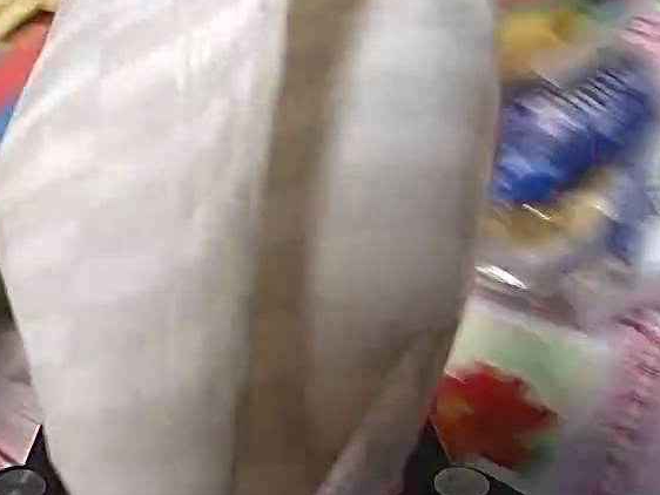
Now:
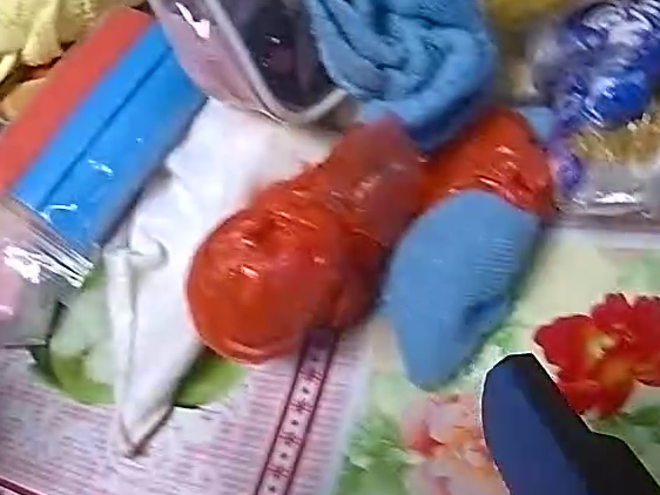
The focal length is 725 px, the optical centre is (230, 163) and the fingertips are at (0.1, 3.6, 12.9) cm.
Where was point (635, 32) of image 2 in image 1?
[557, 121]
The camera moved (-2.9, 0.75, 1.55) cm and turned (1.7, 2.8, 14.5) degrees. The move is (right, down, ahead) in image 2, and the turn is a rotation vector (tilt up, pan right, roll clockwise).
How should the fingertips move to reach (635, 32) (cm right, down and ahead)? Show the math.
In image 1: (557, 121)
Lens distortion: too large to triangulate
Depth by eye ~ 15.0 cm
Right of the camera ~ 9.6 cm
Down from the camera ~ -3.1 cm
Offset = (right, down, depth) - fingertips = (9.6, -3.1, 15.0) - (0.1, 3.6, 12.9) = (9.5, -6.7, 2.1) cm
If I closed now, would that point be between the fingertips? no
